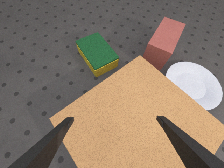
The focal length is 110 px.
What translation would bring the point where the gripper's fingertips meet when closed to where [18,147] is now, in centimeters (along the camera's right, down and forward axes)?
(-19.1, 9.1, 10.4)

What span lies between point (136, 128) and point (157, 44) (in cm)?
19.2

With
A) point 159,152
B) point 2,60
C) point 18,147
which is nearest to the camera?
point 159,152

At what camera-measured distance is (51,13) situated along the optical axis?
1.413 ft

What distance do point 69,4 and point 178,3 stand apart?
0.469m

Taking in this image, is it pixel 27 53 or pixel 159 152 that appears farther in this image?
pixel 27 53

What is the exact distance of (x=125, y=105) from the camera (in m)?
0.209

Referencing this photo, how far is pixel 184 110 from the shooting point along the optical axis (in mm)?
208

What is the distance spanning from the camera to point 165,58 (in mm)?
267

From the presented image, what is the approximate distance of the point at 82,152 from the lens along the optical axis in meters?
0.173

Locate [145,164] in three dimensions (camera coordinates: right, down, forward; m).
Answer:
(0.049, 0.120, 0.168)

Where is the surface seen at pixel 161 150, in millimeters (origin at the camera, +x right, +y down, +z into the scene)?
(77, 104, 178)

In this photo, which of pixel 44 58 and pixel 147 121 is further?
pixel 44 58

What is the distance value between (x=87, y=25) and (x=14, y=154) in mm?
408

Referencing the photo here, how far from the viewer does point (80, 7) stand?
45.3cm

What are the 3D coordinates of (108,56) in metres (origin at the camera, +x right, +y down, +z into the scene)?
(-0.009, -0.070, 0.290)

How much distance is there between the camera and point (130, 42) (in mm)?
372

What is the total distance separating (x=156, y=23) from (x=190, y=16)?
0.153 m

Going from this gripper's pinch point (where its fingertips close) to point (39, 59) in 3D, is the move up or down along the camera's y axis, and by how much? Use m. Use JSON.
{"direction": "up", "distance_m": 0.109}

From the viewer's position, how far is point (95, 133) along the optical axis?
186mm

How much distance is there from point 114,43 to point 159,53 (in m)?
0.156

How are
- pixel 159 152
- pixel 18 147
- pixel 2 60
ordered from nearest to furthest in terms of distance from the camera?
pixel 159 152
pixel 18 147
pixel 2 60

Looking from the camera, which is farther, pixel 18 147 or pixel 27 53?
pixel 27 53

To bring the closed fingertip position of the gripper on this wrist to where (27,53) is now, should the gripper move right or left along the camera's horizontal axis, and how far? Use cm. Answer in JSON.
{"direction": "left", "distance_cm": 25.5}

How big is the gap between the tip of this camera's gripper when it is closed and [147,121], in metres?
0.099

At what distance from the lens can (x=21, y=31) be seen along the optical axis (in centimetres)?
38.0

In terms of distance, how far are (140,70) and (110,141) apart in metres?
0.151
